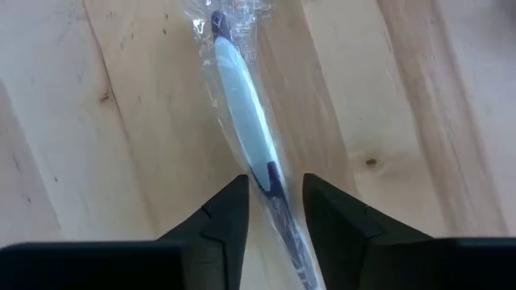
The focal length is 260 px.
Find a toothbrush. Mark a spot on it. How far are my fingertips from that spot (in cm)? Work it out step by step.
Where the fingertips would meet: pixel (282, 187), depth ≈ 10.9 cm
Toothbrush: pixel (246, 109), depth ≈ 9.7 cm
Ahead = object depth - fingertip depth = 9.7 - 10.9 = -1.2 cm
Right of the fingertips ≈ -1.4 cm
Down from the fingertips ≈ -3.1 cm
Distance = sqrt(ahead^2 + right^2 + down^2) = sqrt((-1.2)^2 + (-1.4)^2 + (-3.1)^2) = 3.6 cm
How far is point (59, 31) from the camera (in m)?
0.11
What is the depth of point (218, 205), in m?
0.08
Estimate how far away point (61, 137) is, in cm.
11.4
